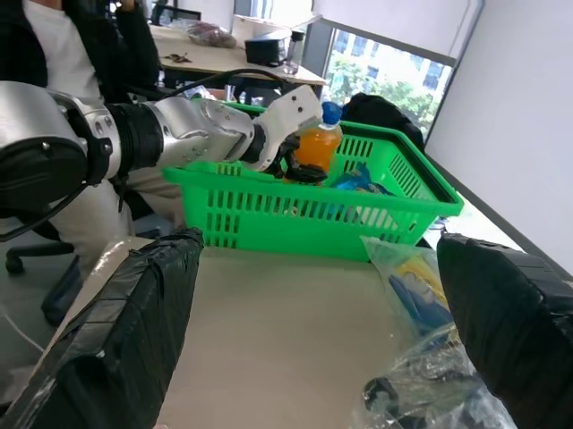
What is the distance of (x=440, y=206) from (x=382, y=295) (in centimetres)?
14.2

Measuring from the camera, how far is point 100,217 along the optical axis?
2.864 feet

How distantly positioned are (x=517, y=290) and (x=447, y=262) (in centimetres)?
2.8

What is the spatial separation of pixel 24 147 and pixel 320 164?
1.203ft

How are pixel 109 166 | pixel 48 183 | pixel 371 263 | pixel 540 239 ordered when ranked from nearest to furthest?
pixel 48 183 → pixel 109 166 → pixel 371 263 → pixel 540 239

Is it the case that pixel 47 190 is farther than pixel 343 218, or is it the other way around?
pixel 343 218

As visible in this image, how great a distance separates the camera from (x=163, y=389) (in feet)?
0.239

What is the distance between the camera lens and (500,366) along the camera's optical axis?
7.1cm

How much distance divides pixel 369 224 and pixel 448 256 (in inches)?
15.76

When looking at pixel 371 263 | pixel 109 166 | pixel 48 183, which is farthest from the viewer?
pixel 371 263

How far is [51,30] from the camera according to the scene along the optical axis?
0.880 metres

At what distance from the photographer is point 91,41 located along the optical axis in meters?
0.976

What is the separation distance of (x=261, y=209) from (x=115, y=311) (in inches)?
15.99

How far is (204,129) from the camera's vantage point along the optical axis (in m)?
0.333

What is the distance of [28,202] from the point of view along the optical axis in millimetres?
231

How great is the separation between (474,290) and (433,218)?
17.13 inches

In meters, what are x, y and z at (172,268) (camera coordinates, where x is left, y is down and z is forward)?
(0.025, 0.012, 0.077)

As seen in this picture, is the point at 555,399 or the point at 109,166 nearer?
the point at 555,399

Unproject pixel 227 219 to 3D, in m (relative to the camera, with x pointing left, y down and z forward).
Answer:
(0.076, 0.005, 0.480)

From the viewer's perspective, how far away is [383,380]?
0.982ft

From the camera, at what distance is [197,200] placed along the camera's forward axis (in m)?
0.457

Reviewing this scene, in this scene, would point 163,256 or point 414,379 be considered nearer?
point 163,256

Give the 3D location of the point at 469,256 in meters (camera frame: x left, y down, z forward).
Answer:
(-0.045, 0.010, 0.085)
